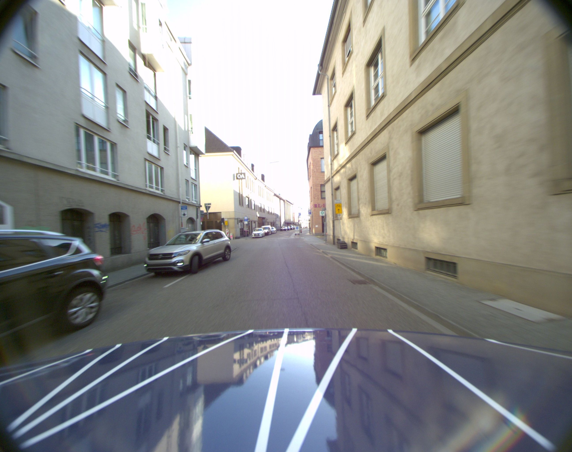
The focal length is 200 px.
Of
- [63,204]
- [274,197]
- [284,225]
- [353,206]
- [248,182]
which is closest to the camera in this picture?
[63,204]

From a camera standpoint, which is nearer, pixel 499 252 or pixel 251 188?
pixel 499 252

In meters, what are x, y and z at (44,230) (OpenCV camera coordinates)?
(-6.83, 0.05, 5.66)

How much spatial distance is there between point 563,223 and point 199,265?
8804 mm

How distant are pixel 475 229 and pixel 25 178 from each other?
1087 cm

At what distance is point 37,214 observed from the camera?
5507 mm

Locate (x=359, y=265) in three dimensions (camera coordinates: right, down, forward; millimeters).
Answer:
(2814, 1430, 7803)

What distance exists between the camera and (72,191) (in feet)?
21.2

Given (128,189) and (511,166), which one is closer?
(511,166)

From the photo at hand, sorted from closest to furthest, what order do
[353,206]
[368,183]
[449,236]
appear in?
[449,236] → [368,183] → [353,206]

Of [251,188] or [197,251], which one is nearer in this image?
[197,251]

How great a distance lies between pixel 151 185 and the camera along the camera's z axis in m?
10.6

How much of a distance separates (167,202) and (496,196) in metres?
13.7

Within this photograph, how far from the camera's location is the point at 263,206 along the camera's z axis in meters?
49.4

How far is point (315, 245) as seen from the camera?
15657 millimetres

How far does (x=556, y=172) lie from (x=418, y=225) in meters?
2.94

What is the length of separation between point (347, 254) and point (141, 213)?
10499 millimetres

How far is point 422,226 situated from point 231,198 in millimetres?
26092

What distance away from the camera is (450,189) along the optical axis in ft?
15.8

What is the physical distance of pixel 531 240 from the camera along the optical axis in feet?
10.6

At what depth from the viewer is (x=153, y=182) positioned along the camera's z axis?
35.5 feet

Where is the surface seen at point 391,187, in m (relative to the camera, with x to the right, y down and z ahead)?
(3.62, -1.39, 6.93)

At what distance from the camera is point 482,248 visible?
400 cm
